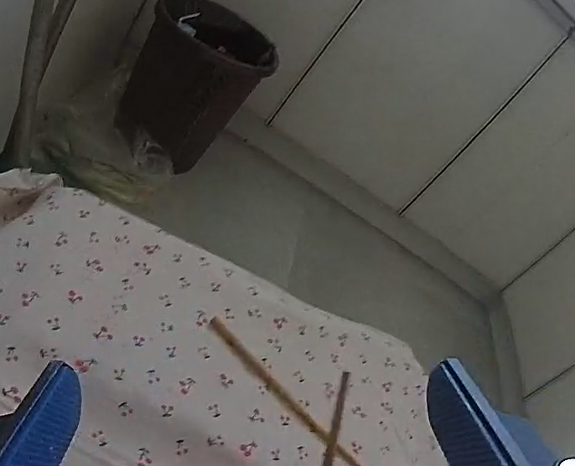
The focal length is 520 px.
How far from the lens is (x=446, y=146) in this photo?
1174 mm

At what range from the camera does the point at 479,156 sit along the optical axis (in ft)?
3.847

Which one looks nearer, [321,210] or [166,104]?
[166,104]

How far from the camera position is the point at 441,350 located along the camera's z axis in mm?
1189

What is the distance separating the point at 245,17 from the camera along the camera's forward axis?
3.478 feet

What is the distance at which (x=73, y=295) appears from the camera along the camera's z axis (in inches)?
16.47

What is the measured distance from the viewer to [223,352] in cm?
47.0

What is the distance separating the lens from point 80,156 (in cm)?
85.1

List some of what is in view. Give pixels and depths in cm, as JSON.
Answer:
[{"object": "brown waste bin", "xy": [198, 80], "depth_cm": 86.1}, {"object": "dark chopstick", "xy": [334, 440], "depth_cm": 46.3}, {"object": "cherry-print cloth", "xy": [89, 289], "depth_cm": 43.2}]

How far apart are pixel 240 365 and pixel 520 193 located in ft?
3.275

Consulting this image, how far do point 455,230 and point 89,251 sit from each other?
105.6cm

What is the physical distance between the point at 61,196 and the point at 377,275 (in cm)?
89.0

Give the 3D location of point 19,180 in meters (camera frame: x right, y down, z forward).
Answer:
(-0.275, -0.055, 0.481)

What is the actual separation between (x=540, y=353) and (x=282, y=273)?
66.7 cm

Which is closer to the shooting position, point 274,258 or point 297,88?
point 274,258

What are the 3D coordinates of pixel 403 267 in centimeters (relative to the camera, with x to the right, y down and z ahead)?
(30.7, 9.0, 134.1)

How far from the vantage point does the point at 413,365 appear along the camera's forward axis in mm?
622

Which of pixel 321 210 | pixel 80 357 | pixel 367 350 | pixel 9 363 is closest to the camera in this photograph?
pixel 9 363
